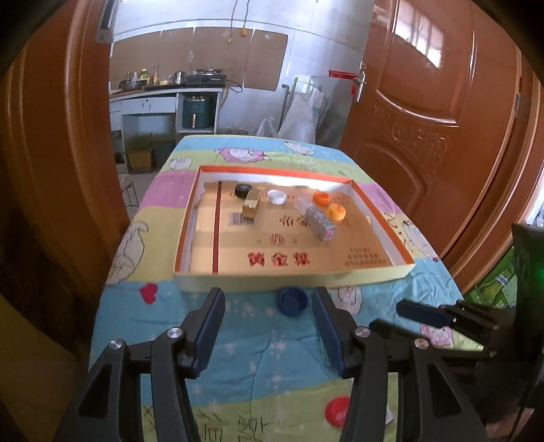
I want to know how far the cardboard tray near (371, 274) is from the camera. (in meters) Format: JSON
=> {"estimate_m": 0.225}
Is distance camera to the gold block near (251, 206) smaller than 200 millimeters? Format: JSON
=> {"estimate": false}
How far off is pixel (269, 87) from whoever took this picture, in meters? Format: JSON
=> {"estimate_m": 1.673}
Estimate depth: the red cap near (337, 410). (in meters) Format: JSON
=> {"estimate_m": 0.124}
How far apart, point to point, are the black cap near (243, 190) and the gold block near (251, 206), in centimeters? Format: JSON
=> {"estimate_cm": 6.1}
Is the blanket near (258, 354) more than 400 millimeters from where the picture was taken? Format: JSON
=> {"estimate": false}
